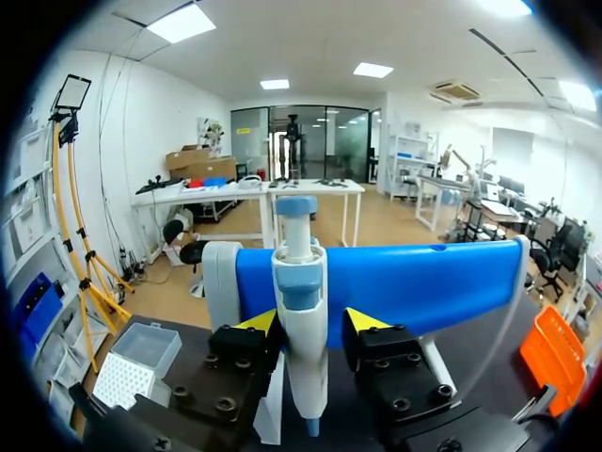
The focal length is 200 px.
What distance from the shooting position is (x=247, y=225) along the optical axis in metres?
2.785

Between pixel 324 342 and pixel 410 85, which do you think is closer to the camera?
pixel 324 342

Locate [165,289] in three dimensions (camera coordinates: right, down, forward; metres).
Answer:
(-1.356, 0.496, 1.444)

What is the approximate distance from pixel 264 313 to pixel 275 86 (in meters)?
4.792

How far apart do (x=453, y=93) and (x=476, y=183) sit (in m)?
2.314

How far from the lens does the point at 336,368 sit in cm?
28.3

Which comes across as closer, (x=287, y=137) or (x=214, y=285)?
(x=214, y=285)

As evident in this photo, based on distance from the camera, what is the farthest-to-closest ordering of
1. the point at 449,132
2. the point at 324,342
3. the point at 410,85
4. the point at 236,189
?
the point at 449,132 → the point at 410,85 → the point at 236,189 → the point at 324,342

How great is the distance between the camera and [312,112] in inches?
188.40

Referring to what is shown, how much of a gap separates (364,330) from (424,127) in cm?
515.4

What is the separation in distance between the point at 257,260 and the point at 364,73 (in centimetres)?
402.2

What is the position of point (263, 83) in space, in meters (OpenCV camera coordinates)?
(-1.003, -3.223, 3.228)

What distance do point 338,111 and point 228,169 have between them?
3.666m

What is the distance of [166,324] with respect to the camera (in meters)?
0.326

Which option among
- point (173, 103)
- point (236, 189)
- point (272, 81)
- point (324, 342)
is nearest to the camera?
point (324, 342)

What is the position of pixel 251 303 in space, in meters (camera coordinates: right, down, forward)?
(-0.037, 0.042, 0.117)

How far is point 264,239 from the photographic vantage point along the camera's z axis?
1755mm

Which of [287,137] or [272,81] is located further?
[272,81]

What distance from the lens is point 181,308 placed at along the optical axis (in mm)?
1283

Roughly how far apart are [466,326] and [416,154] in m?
4.623

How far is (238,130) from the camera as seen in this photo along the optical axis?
191.84 inches

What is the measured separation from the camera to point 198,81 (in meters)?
2.471

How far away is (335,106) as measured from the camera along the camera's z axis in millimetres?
4708
